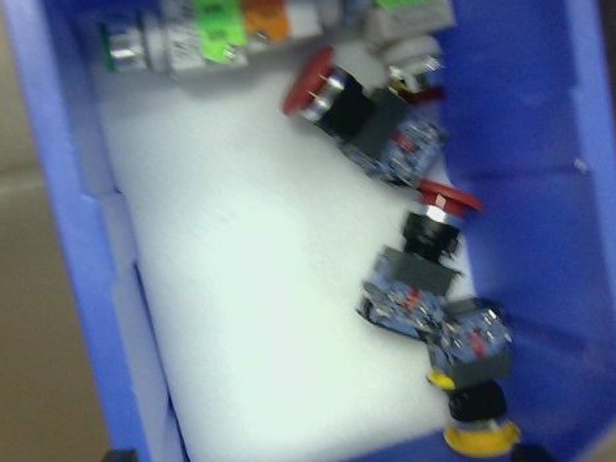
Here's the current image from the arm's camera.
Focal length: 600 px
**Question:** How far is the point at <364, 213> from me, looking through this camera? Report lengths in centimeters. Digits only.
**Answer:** 34.4

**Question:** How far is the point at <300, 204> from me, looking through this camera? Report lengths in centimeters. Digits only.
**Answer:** 33.4

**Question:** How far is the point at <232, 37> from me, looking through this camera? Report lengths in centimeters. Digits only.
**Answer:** 29.2

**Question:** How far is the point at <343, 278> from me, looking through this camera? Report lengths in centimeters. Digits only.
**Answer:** 34.3

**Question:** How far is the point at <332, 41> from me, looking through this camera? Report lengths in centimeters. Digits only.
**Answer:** 33.4

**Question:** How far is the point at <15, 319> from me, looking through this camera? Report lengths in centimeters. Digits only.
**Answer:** 31.5

